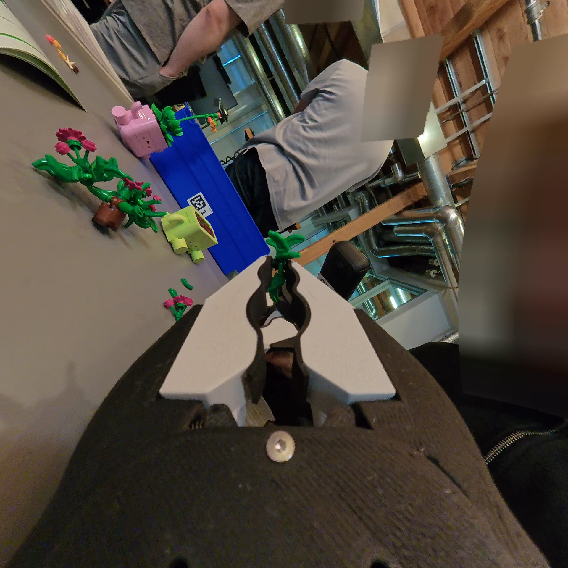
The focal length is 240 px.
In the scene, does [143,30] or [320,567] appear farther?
[143,30]

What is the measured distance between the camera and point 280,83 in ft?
15.945

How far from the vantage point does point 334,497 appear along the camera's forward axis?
0.043 metres

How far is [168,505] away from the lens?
0.138 ft

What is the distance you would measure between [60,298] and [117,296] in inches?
1.46

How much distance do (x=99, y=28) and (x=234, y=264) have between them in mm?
1150

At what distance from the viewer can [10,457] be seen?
0.070 m

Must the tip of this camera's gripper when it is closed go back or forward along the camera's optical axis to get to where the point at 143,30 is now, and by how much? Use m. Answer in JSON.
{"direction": "forward", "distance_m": 0.732}

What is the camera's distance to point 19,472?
70 millimetres

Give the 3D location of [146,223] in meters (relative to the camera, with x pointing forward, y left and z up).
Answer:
(0.202, 0.117, 0.051)

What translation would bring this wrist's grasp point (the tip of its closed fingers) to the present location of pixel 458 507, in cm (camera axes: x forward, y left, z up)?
(-11.0, -3.1, -5.4)

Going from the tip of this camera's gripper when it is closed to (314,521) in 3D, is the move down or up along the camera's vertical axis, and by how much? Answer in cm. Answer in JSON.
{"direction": "down", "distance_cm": 5.5}

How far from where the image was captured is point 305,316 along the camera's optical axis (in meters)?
0.098

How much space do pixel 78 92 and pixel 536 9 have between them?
98.88 inches

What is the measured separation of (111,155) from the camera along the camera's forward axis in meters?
0.264

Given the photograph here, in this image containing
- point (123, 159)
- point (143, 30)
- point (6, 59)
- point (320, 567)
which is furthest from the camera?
point (143, 30)

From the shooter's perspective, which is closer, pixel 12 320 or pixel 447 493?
pixel 447 493

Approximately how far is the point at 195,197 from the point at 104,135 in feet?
0.534

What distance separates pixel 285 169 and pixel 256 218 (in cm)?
19.9

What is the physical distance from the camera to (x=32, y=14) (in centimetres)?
26.8

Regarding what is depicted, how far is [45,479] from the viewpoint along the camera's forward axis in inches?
2.92

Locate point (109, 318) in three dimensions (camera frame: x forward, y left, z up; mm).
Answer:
(134, 98, -19)

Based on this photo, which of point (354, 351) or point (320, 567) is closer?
point (320, 567)

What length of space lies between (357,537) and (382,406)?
2.8 centimetres

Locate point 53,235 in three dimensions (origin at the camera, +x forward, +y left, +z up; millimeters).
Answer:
(128, 124, 26)

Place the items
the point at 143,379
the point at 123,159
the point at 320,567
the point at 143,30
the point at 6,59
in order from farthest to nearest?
the point at 143,30 → the point at 123,159 → the point at 6,59 → the point at 143,379 → the point at 320,567

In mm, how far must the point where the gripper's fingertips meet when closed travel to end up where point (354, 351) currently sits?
87
